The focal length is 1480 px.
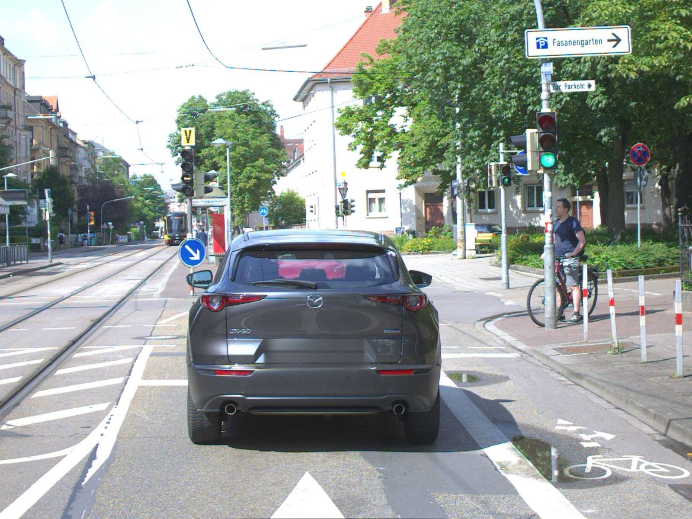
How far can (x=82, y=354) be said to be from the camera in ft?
58.0

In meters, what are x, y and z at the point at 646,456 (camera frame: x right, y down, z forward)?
(2.06, 1.34, 10.18)

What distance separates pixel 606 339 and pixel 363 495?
10825 millimetres

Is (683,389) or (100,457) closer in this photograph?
(100,457)

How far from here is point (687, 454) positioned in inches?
415

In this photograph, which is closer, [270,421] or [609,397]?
[270,421]

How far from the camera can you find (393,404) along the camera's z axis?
31.6 feet

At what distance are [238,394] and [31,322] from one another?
15.3 m

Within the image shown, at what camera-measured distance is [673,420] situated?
1147 centimetres

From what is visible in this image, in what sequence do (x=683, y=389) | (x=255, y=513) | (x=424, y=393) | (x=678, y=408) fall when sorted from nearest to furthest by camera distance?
(x=255, y=513), (x=424, y=393), (x=678, y=408), (x=683, y=389)

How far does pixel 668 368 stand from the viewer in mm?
14613

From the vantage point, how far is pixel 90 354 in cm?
1756

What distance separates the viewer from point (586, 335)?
19679 millimetres

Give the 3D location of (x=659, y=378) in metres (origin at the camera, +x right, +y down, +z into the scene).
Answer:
(2.94, 1.11, 13.92)

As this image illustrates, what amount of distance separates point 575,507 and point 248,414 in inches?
97.7

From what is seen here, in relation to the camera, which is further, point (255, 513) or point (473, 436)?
point (473, 436)

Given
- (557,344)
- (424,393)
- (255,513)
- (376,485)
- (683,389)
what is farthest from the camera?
(557,344)

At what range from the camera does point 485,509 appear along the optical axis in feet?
27.1

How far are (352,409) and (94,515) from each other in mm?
2236

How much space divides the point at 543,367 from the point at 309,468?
7034 mm

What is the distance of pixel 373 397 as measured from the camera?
965cm

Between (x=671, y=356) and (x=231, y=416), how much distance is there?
7470 millimetres

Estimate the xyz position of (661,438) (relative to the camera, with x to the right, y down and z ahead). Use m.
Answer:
(2.39, 1.34, 11.25)
